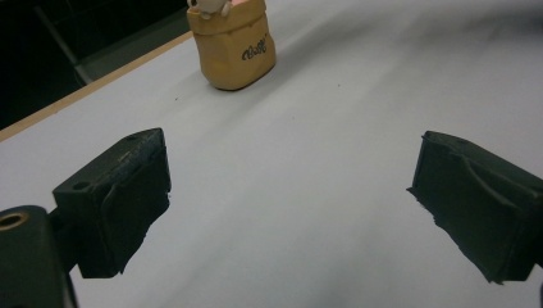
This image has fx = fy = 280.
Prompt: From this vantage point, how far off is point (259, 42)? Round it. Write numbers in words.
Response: twenty-eight centimetres

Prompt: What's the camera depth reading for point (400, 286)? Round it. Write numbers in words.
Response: thirteen centimetres

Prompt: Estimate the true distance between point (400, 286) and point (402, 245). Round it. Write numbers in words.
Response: two centimetres

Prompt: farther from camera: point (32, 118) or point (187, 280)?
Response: point (32, 118)

